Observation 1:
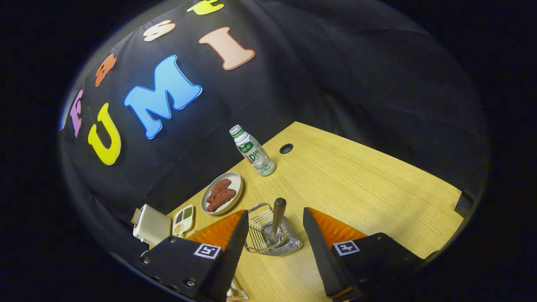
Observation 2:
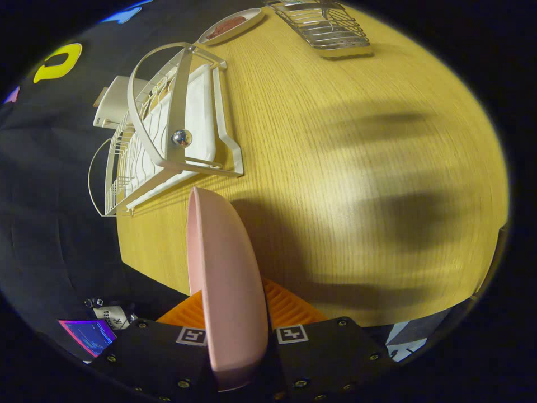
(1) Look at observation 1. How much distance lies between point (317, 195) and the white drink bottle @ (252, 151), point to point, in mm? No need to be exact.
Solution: 230 millimetres.
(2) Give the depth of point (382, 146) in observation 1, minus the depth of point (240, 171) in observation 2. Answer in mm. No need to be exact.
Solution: 361 millimetres.
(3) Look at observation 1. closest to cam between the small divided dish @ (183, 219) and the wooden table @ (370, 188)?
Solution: The wooden table.
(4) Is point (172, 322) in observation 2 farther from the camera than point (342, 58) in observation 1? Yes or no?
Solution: No.
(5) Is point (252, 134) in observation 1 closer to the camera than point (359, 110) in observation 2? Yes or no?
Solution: No.
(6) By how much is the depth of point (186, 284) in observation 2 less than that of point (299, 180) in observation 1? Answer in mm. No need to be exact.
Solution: 147 millimetres.
